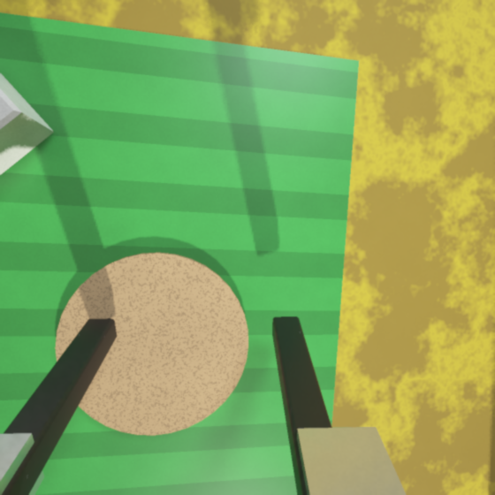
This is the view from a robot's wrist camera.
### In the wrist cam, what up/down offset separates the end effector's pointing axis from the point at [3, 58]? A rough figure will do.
Roughly 0.11 meters up.

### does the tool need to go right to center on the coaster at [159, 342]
no

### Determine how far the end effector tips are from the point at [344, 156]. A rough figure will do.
The gap is 0.11 meters.

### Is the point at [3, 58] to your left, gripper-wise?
yes

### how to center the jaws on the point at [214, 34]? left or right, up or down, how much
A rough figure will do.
I'd say 0.01 meters to the right and 0.13 meters up.

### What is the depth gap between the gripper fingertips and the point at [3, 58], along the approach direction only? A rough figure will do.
Approx. 0.04 meters.

